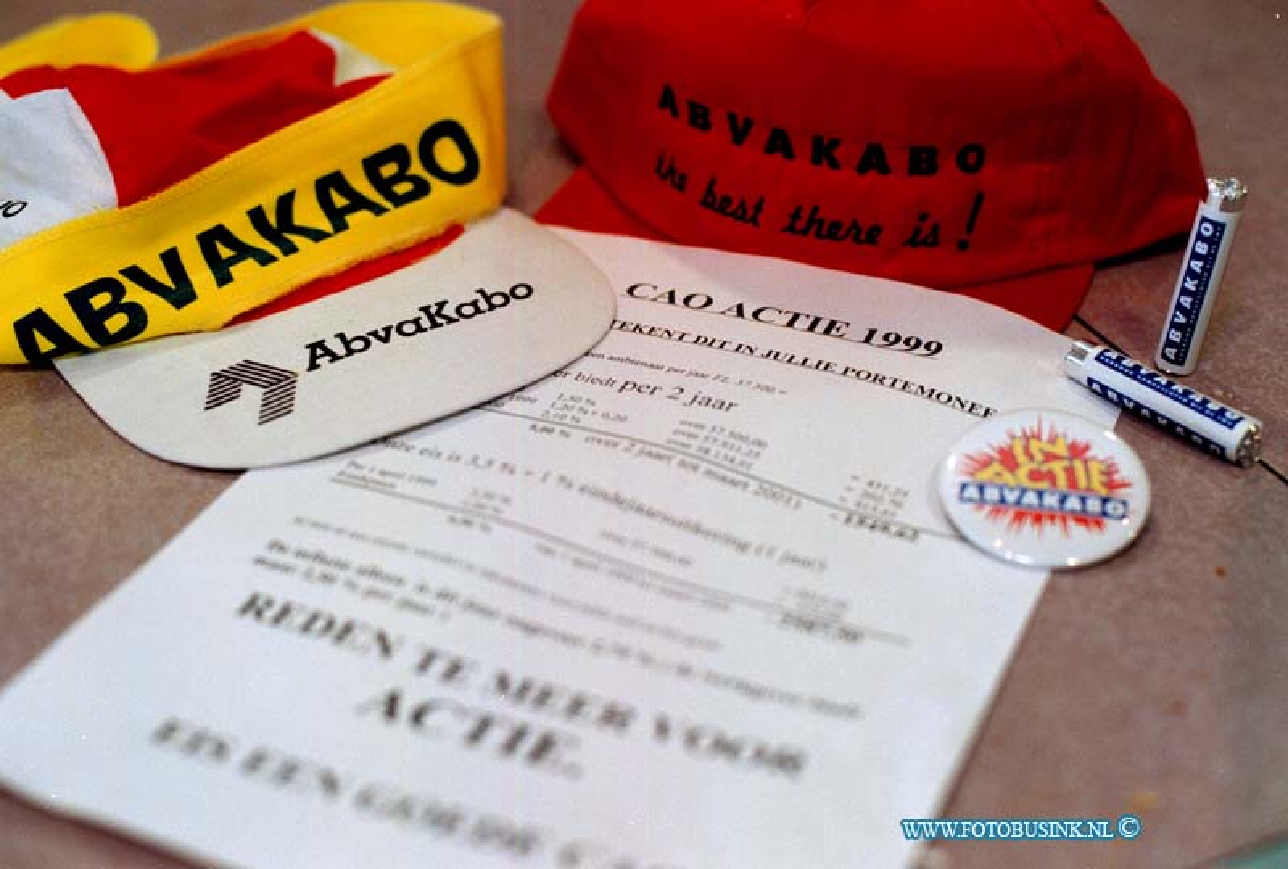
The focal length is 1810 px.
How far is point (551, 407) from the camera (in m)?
0.520
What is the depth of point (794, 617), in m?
0.458
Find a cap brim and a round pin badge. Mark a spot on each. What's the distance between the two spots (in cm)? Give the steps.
Cap brim: pixel (359, 354), depth ≈ 53.1 cm
Round pin badge: pixel (1045, 490), depth ≈ 48.3 cm
Offset across the image ≈ 19.5 cm
Depth offset = 53.1 - 48.3 = 4.8 cm
Total distance = √(offset across the image² + depth offset²) = √(19.5² + 4.8²) = 20.1 cm
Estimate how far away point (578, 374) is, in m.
0.534
